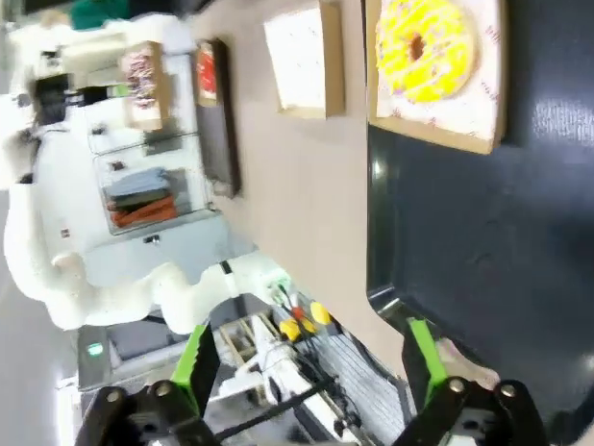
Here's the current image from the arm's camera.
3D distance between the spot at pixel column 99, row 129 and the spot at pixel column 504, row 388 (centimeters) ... 404
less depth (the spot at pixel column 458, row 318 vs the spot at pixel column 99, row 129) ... spot at pixel column 458, row 318
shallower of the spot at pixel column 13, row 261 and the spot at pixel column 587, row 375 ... spot at pixel column 587, row 375
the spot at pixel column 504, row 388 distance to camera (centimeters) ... 8
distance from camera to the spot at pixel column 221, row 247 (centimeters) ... 460
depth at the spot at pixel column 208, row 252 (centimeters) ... 451
